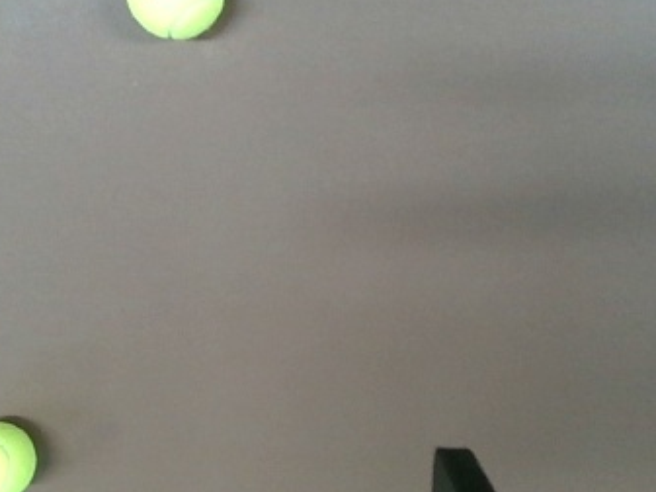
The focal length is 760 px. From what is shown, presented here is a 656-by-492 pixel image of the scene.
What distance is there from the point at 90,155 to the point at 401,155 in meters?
0.24

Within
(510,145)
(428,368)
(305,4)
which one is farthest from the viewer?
(428,368)

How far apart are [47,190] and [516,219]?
0.38 metres

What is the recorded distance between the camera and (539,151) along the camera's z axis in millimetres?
599

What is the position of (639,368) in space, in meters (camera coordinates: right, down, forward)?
(0.257, 0.101, 0.660)

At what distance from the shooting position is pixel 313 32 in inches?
22.14

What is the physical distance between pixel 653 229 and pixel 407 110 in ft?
0.72

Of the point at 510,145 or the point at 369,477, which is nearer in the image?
the point at 510,145

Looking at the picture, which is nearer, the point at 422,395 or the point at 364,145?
the point at 364,145

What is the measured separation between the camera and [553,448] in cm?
68.1

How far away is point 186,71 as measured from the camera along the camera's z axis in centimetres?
56.7

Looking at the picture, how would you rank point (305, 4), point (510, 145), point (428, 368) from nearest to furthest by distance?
point (305, 4) → point (510, 145) → point (428, 368)

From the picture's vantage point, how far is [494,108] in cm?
58.7

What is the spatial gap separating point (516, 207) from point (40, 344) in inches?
16.16

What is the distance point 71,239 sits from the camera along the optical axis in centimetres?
60.4

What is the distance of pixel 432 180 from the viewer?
0.60 metres

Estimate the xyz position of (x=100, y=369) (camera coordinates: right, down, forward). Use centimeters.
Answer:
(-19.6, 10.6, 64.1)

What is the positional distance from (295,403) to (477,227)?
21.4 centimetres

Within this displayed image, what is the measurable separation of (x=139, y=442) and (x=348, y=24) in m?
0.40

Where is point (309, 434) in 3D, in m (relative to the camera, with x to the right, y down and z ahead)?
(-0.017, 0.163, 0.668)

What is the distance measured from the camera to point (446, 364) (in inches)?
25.68

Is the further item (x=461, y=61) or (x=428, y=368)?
(x=428, y=368)

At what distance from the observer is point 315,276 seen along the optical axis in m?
0.62
